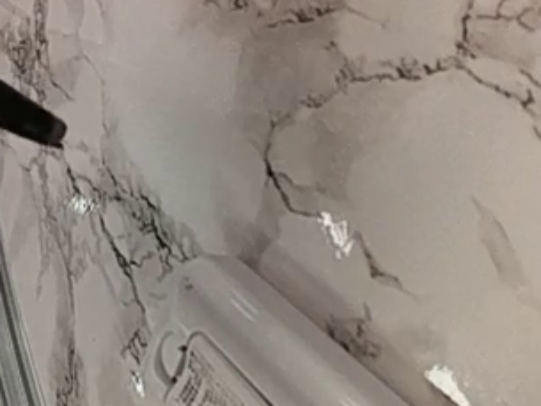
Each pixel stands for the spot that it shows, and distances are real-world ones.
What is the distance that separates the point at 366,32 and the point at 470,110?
0.037m

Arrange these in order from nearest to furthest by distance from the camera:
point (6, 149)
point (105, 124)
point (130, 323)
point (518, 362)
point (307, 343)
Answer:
1. point (518, 362)
2. point (307, 343)
3. point (130, 323)
4. point (105, 124)
5. point (6, 149)

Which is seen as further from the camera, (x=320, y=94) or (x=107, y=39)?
(x=107, y=39)

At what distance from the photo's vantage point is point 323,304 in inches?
5.67

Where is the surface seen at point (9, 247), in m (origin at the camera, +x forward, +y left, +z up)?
(0.286, 0.130, -0.020)

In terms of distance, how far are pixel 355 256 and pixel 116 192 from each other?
11.0cm

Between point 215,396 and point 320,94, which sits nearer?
point 215,396

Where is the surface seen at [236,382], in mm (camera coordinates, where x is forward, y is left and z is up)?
(126, 7, -38)

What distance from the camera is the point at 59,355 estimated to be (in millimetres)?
233

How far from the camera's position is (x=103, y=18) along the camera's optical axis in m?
0.251

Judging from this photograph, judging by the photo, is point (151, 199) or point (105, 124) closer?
point (151, 199)

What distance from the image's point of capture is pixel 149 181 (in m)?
0.204

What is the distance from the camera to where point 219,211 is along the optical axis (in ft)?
0.577

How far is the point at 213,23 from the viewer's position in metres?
0.194

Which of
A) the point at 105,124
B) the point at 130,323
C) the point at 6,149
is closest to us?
the point at 130,323

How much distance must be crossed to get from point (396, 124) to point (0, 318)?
233mm

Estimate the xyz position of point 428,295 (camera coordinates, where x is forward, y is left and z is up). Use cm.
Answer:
(12.4, -3.3, -1.9)

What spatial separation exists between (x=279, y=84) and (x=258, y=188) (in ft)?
0.097

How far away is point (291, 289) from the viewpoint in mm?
152

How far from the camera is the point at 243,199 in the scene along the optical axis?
0.170m

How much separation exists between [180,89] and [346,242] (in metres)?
0.088

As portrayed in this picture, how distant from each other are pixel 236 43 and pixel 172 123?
0.035 m

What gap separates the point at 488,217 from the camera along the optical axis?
11.8cm
